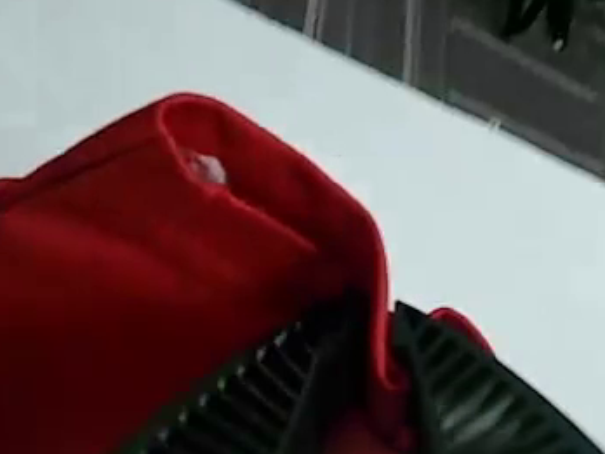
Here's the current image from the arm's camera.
Of the spot at pixel column 604, row 28 and the red shirt near column 68, row 315, the one farther from the camera is the spot at pixel column 604, row 28.
Between the spot at pixel column 190, row 11 and the spot at pixel column 531, row 28, the more distant from the lens is the spot at pixel column 531, row 28.
In the depth comparison of the spot at pixel column 405, row 385 and the spot at pixel column 520, row 341, the closer one is the spot at pixel column 405, row 385.
In the depth comparison of the spot at pixel column 458, row 228 and the spot at pixel column 435, row 37, the closer one is the spot at pixel column 458, row 228.
